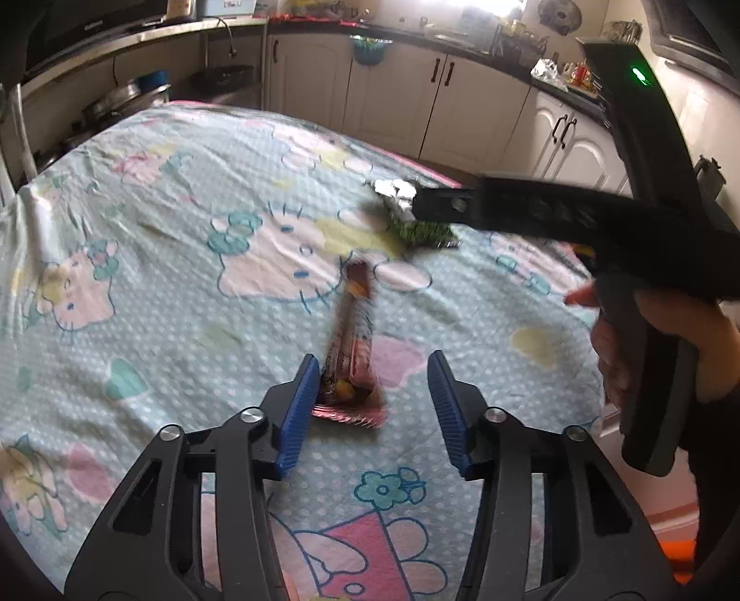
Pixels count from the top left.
is the surface at (241, 70) closer than 2000 mm to the camera
A) No
B) Yes

B

Need depth of the surface at (373, 460) from the camera.
A) 65 mm
B) 107 mm
C) 178 mm
D) 296 mm

B

Find the depth of the surface at (336, 137).
A) 101 mm
B) 169 mm
C) 283 mm
D) 60 mm

C

Is the surface at (372, 244) set back farther from the camera than the surface at (130, 339)?
A) Yes
B) No

A

Of the surface at (539, 210) and the surface at (350, 290), which lies nearer to the camera?
A) the surface at (539, 210)
B) the surface at (350, 290)

A

What is the distance between the surface at (350, 290) and the surface at (241, 70), measured point to point?
A) 288 mm
B) 627 mm
C) 1367 mm

C

How far is the surface at (539, 210) located from the surface at (130, 339)?
A) 198 mm
B) 112 mm

A

